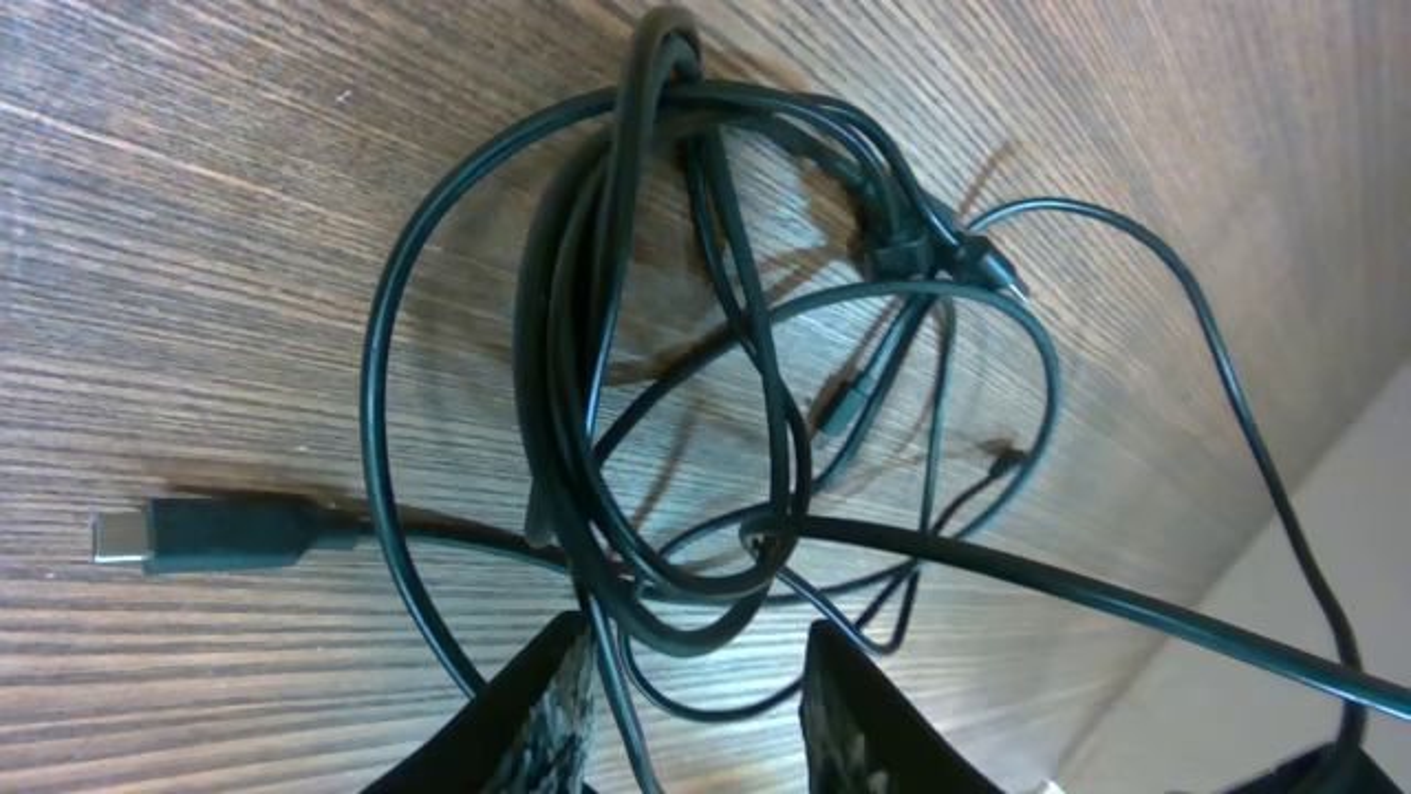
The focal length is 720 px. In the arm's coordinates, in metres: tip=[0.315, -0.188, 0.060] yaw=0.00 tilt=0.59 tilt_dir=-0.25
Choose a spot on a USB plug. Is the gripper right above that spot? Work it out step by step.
USB plug: pixel (188, 537)
Going straight down, the gripper lands at: (506, 391)
Offset right in the picture ≈ -0.058 m
Offset up in the picture ≈ -0.003 m
Picture right, in the arm's axes = (cos(yaw), sin(yaw)) = (cos(0.00), sin(0.00)) = (1.000, 0.000)
Picture up, in the arm's axes = (-sin(yaw), cos(yaw)) = (0.000, 1.000)
Move = offset right * picture right + offset up * picture up = -0.058 * (1.000, 0.000) + (-0.003) * (0.000, 1.000) = (-0.058, -0.003) m
Goal = tip + move = (0.315, -0.188) + (-0.058, -0.003) = (0.257, -0.191) m
Length of the move = sqrt((-0.058)^2 + (-0.003)^2) = 0.058 m
Lined up (within 0.02 m)? 0.058 >= 0.02, so no
